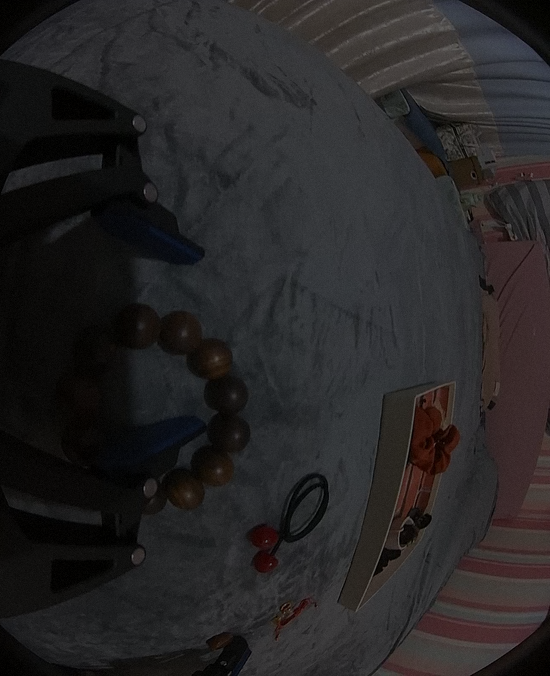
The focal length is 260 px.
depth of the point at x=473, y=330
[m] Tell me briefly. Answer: About 0.721m.
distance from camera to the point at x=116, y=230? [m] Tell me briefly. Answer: It's about 0.069m away.
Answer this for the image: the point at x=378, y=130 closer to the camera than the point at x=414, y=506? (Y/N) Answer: Y.
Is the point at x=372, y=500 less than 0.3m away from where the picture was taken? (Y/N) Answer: Y.
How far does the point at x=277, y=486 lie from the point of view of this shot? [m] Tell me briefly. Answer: 0.144m or so.
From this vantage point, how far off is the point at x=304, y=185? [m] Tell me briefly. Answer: About 0.167m.
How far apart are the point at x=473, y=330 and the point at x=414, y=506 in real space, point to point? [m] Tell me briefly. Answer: That's roughly 0.670m.
